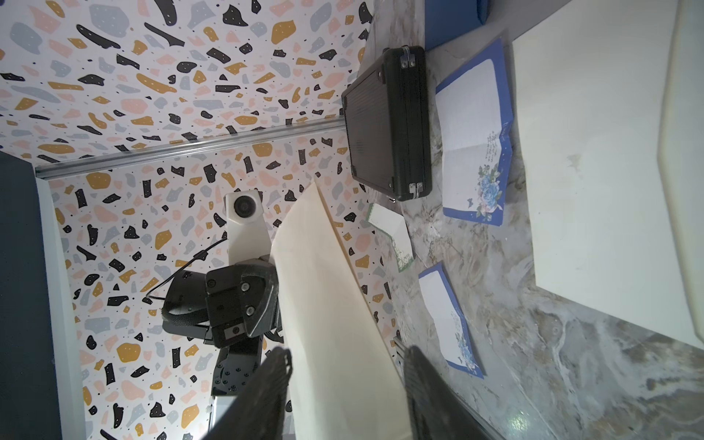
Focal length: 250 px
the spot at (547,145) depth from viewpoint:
212 mm
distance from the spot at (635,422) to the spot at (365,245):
693 mm
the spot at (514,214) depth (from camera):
260 mm
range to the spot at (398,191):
394 mm
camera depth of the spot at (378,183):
472 mm
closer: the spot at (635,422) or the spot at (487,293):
the spot at (635,422)
